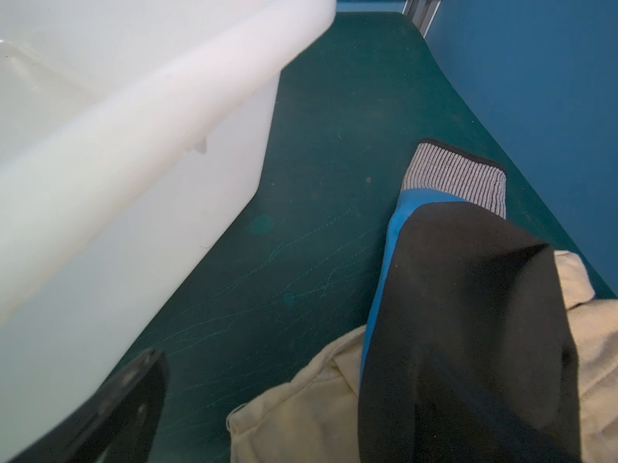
(1) Checking: how far is the black-and-blue glove at pixel (476, 280) from my camera right now?
[A] 6.6 inches [B] 13.6 inches
Solution: A
(2) What depth does the camera see the cream glove at pixel (294, 413) at?
[A] 5.3 inches [B] 2.5 inches [C] 11.2 inches [D] 1.2 inches
Solution: A
(3) Which is closer to where the photo was taken from, point (427, 60) or the box wall at pixel (74, 179)?
[A] the box wall at pixel (74, 179) [B] point (427, 60)
Solution: A
(4) Checking: how far is point (473, 252) from my camera right now?
[A] 7.0 inches [B] 3.4 inches [C] 14.3 inches
Solution: A
(5) depth check: point (494, 124) vs point (112, 430), which is farther
[A] point (494, 124) [B] point (112, 430)
Solution: A
(6) Measure the box wall at pixel (74, 179) to the cream glove at pixel (294, 413), straight line.
[A] 5.4 inches [B] 9.7 inches [C] 17.6 inches
Solution: A
(7) Of point (225, 438) and point (457, 207), which sits deeper in the scene?
[A] point (457, 207) [B] point (225, 438)
Solution: A
(8) What distance is point (377, 391) from the camera at?
[A] 5.0 inches [B] 1.9 inches [C] 3.1 inches [D] 1.2 inches
Solution: A
